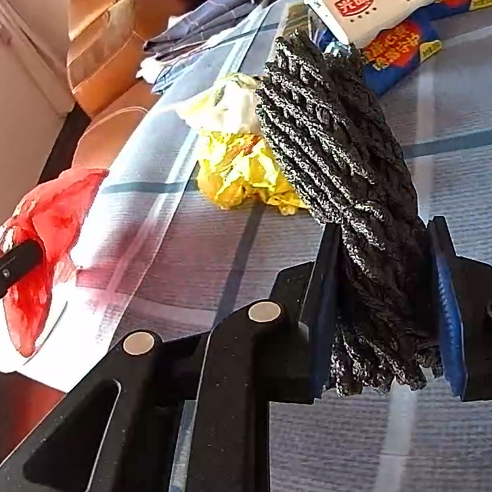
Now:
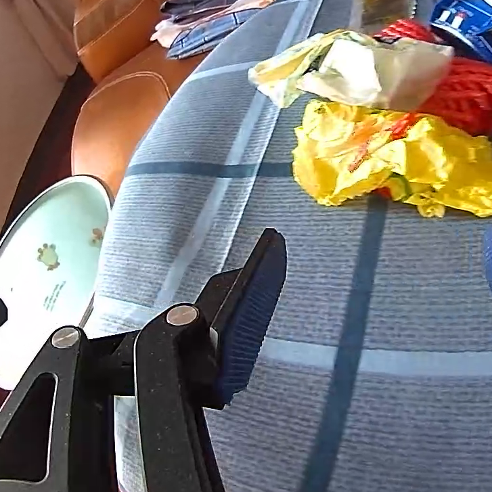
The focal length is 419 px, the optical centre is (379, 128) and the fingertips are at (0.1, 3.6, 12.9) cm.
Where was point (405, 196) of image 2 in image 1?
[266, 199]
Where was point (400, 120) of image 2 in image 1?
[249, 142]
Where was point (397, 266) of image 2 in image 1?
[262, 253]
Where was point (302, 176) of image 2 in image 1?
[203, 188]
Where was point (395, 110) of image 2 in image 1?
[255, 134]
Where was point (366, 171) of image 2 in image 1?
[230, 180]
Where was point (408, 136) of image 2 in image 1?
[252, 153]
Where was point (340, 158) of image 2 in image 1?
[222, 173]
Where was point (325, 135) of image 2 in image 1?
[212, 156]
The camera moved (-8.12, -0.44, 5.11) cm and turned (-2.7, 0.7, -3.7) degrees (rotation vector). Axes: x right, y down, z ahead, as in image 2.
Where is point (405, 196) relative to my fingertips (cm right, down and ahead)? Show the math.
In image 1: (266, 199)
Lens distortion: small
Corrected for the turn = (266, 199) rotated by (2.7, -0.7, 3.7) degrees = (258, 171)
Disparity in x = 258 − 405 = -147 px
Pixels from centre = 258 − 379 = -121 px
Depth = (focal length × move right − pixels from centre × move ahead) / disparity = (419 × (-8.12) − (-121) × 5.11) / (-147) = (-3402.28 − (-618.31)) / (-147) = -2783.97 / (-147) = 18.9 cm
Right of the camera = (x − centre x) × depth / focal length = (405 − 379) × 18.9 / 419 = 1.2 cm
Down from the camera = (y − centre y) × depth / focal length = (196 − 128) × 18.9 / 419 = 3.1 cm
Offset = (right, down, depth) − fingertips = (1.2, 3.1, 18.9) − (0.1, 3.6, 12.9) = (1.1, -0.5, 6.0) cm
Between the fingers? no
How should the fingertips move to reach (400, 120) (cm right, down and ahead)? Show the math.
In image 1: (249, 142)
Lens distortion: small
Corrected for the turn = (249, 142) rotated by (2.7, -0.7, 3.7) degrees = (243, 114)
Disparity in x = 243 − 400 = -157 px
Pixels from centre = 243 − 379 = -136 px
Depth = (focal length × move right − pixels from centre × move ahead) / disparity = (419 × (-8.12) − (-136) × 5.11) / (-157) = (-3402.28 − (-694.96)) / (-157) = -2707.32 / (-157) = 17.2 cm
Right of the camera = (x − centre x) × depth / focal length = (400 − 379) × 17.2 / 419 = 0.9 cm
Down from the camera = (y − centre y) × depth / focal length = (120 − 128) × 17.2 / 419 = -0.3 cm
Offset = (right, down, depth) − fingertips = (0.9, -0.3, 17.2) − (0.1, 3.6, 12.9) = (0.8, -3.9, 4.3) cm
Between the fingers? no
